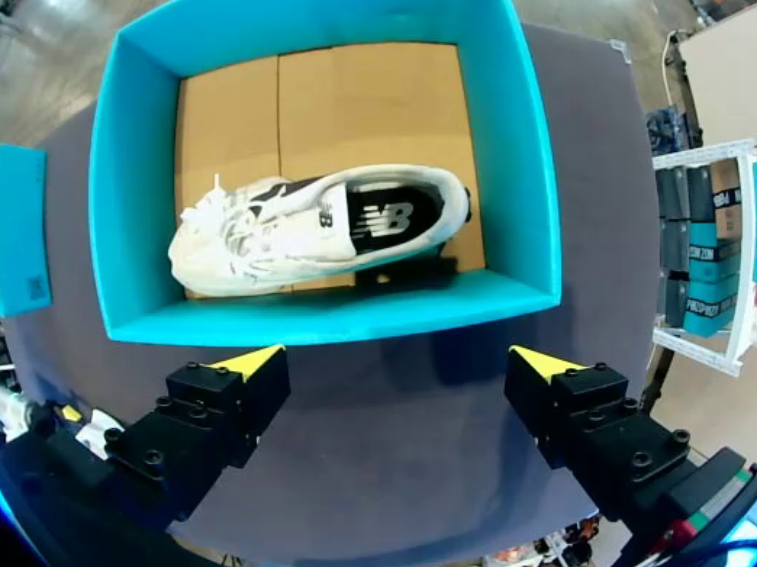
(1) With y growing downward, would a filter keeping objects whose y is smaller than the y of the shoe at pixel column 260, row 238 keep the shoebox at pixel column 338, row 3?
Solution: Yes
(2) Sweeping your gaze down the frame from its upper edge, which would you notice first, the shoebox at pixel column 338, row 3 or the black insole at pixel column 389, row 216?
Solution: The shoebox
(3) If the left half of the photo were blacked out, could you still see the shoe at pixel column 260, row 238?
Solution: No
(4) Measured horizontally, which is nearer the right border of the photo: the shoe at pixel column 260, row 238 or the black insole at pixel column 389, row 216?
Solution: The black insole
